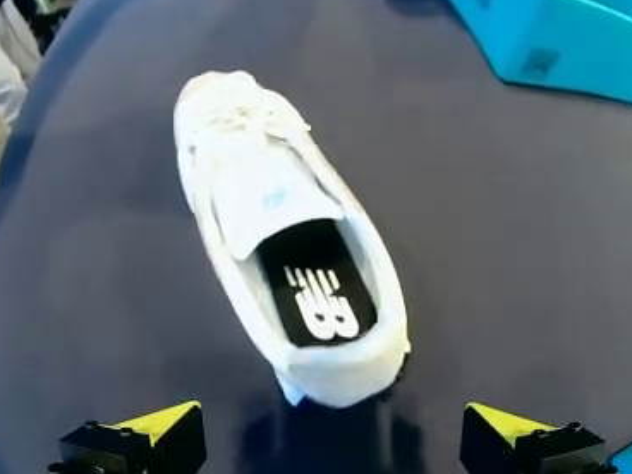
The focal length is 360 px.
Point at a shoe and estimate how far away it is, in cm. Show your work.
Position in the image: (279, 224)
Edges: (216, 274), (356, 198)
Size in the image = √((356 − 216)² + (274 − 198)²) = 159 px
Physical size ≈ 8.3 cm
Distance from the camera = focal length × physical size ÷ size in the image = 360 × 8.3 ÷ 159 = 18.8 cm
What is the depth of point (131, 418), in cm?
23.7
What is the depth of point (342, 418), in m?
0.244
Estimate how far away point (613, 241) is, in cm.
28.8
